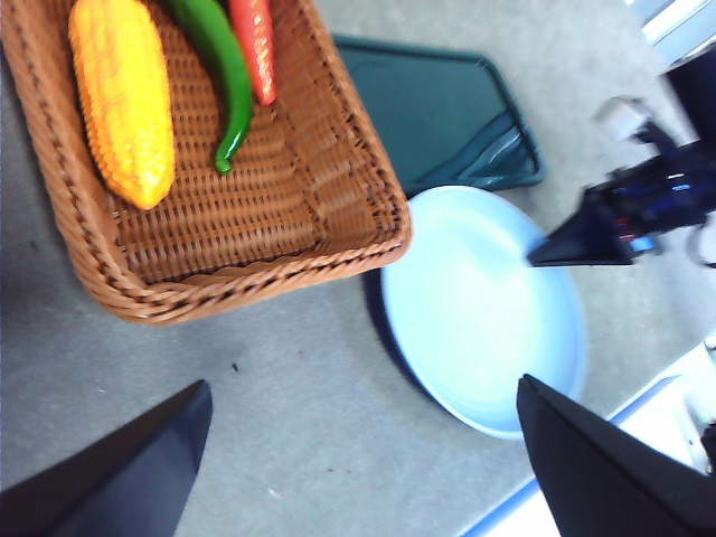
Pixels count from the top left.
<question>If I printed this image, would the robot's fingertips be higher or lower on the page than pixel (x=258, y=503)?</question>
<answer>Higher.</answer>
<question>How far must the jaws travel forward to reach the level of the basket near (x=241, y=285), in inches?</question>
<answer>5.0 in.</answer>
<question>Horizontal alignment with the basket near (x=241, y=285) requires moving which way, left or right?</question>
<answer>Left.</answer>
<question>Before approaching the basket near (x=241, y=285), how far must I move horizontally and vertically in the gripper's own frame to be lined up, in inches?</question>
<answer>Left: 2.5 in, down: 1.0 in.</answer>
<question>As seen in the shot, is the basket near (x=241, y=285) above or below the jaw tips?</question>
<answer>Above.</answer>
